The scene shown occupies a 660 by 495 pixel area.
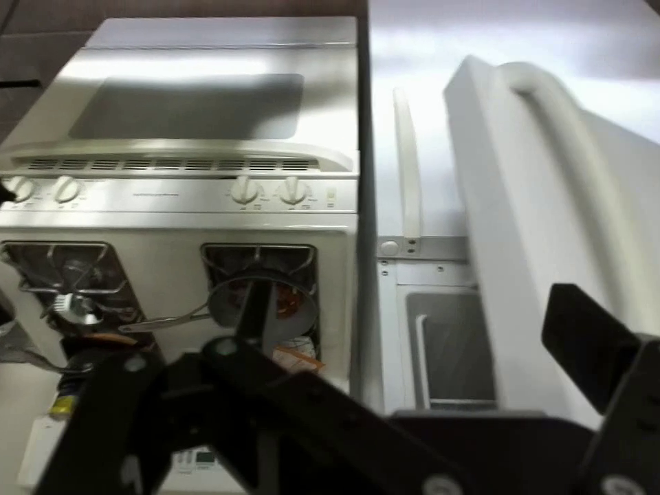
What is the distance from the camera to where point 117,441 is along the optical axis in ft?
0.278

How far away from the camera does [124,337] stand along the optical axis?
109.0 centimetres

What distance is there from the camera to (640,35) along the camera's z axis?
119.7 centimetres

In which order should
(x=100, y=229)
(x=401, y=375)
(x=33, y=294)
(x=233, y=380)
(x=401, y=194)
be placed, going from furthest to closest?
(x=33, y=294) → (x=100, y=229) → (x=401, y=194) → (x=401, y=375) → (x=233, y=380)

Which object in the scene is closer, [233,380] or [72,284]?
[233,380]

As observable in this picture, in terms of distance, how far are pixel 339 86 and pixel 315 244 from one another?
0.469 m

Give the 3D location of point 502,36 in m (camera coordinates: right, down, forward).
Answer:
(0.405, -0.497, 1.201)

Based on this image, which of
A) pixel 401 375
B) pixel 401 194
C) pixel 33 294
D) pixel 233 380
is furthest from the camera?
pixel 33 294

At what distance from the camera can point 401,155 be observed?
2.798ft

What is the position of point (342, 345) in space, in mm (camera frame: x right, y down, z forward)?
(27, 221, 1139)

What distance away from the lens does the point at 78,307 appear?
101.1 cm

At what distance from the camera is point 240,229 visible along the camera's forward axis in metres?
0.892

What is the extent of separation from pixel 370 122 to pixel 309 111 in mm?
201

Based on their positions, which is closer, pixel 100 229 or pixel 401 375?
pixel 401 375

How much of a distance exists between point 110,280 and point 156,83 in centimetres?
52.4

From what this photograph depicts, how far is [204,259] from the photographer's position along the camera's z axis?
3.103 ft

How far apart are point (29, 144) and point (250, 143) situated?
451 millimetres

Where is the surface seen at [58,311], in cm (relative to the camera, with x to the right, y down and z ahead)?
(-55.6, 13.0, 101.4)

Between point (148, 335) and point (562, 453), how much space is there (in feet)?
3.811

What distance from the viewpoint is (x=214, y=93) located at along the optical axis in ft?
3.883

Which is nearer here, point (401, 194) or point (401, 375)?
point (401, 375)

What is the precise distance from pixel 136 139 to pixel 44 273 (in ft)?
1.058

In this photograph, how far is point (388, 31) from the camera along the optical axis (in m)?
1.226
